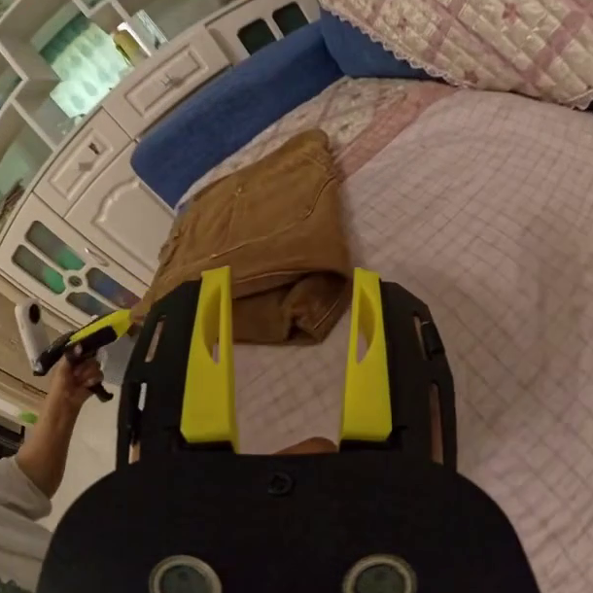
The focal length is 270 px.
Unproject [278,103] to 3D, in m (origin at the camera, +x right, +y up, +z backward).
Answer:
(-0.098, 0.985, -1.186)

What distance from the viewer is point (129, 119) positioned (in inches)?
55.09

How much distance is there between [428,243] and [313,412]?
320 millimetres

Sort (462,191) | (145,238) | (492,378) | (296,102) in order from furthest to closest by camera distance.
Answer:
(145,238) > (296,102) > (462,191) > (492,378)

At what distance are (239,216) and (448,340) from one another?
2.296 feet

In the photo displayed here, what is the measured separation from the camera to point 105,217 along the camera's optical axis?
1.782 metres

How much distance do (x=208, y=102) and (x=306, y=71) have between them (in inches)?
20.84

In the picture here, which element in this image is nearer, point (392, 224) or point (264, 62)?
point (392, 224)

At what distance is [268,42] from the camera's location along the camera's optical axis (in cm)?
137.9

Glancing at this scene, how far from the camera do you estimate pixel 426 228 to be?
425 millimetres

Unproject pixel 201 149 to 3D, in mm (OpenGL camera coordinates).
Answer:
(-493, 746, -1226)

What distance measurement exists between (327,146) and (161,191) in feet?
3.236

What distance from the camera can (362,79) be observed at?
1038 millimetres

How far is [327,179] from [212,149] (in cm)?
92.0

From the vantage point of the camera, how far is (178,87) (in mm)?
1392

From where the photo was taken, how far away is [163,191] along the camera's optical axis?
1.312m

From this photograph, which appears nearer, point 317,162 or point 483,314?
point 483,314

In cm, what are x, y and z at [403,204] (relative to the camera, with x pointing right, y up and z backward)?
(20.7, 17.4, -48.1)

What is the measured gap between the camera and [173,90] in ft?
4.571

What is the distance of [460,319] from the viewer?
12.38 inches

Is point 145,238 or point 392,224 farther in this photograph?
point 145,238

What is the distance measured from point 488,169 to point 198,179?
1.335m

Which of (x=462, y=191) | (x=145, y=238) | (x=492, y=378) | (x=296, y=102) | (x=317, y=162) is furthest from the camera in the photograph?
(x=145, y=238)
